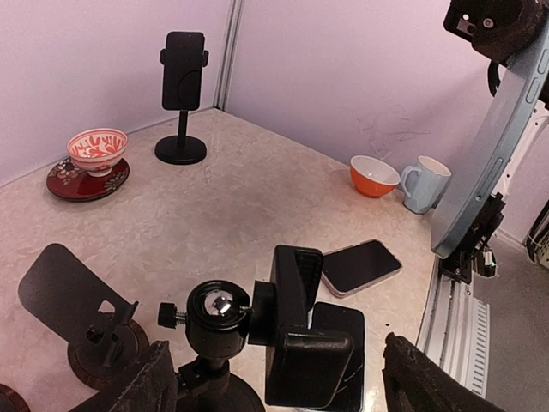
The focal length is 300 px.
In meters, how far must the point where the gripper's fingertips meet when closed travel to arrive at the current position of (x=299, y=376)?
0.010

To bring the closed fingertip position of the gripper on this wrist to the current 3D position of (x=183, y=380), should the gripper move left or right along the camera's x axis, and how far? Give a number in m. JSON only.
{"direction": "left", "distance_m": 0.054}

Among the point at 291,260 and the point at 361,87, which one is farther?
the point at 361,87

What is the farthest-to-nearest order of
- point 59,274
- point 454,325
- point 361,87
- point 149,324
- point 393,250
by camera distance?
point 361,87, point 393,250, point 454,325, point 149,324, point 59,274

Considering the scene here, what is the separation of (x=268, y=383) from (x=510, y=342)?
505mm

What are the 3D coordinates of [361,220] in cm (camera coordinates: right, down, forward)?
(16.3, 2.6, 56.0)

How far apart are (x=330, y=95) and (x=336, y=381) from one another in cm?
77.0

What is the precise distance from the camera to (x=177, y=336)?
30.2 centimetres

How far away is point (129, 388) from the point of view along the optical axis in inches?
2.43

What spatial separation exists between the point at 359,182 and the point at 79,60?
63.5 cm

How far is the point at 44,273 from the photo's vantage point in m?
0.190

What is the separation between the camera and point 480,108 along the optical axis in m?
0.570

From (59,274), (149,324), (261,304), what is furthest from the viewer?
(149,324)

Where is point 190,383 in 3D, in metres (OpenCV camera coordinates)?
(-0.049, 0.101, 0.148)

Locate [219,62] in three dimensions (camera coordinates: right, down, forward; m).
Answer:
(-0.173, -0.444, 0.852)

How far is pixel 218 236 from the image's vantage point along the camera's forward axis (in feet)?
1.465

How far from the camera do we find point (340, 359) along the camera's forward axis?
86 mm

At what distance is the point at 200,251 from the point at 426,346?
0.344 m

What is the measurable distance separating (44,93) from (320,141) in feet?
2.295

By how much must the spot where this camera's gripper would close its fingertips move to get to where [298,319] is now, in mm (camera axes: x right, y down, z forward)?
(6, -15, -2)

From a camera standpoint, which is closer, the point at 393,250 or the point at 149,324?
the point at 149,324

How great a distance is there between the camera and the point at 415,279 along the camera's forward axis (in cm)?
45.2

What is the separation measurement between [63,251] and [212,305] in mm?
188

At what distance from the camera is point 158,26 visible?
1.957ft

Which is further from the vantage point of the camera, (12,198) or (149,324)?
(12,198)

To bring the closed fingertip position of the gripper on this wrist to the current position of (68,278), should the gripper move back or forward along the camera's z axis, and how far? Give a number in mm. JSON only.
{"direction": "forward", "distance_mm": 113}

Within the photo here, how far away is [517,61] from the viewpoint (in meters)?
0.105
